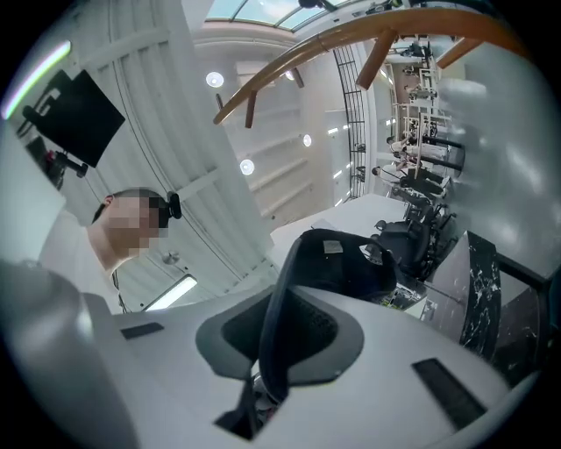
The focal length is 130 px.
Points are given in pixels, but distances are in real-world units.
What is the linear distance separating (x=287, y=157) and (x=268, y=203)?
7.757 ft

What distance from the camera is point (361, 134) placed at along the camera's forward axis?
4620mm

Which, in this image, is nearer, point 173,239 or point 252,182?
point 173,239

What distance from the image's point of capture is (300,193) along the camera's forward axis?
736.6 cm

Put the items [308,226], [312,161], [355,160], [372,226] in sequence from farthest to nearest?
[312,161]
[355,160]
[308,226]
[372,226]

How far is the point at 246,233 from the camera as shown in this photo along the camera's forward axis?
2.237 meters

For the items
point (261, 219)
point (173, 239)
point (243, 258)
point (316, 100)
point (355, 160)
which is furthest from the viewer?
point (355, 160)

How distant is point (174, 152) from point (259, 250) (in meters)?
2.039

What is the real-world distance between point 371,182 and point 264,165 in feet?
16.083

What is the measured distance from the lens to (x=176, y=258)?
1.249 m

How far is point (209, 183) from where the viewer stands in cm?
140.3

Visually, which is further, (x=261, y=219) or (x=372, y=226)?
(x=372, y=226)

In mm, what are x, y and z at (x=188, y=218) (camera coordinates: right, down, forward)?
(-1216, -39, 1536)

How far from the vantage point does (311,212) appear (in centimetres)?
823.2

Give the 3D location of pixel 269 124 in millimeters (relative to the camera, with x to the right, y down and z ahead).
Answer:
(-462, -4036, 4750)

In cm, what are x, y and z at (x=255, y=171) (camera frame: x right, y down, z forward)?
(-104.1, -208.1, 523.6)

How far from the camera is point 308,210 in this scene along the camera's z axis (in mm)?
8138

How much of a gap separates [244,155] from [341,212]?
13.193ft

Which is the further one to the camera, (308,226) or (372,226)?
(308,226)

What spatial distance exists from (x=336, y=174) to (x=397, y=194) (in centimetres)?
501.8

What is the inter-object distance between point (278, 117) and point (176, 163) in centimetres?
534.8

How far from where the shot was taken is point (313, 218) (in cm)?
411.6

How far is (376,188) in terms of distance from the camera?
17.639 feet
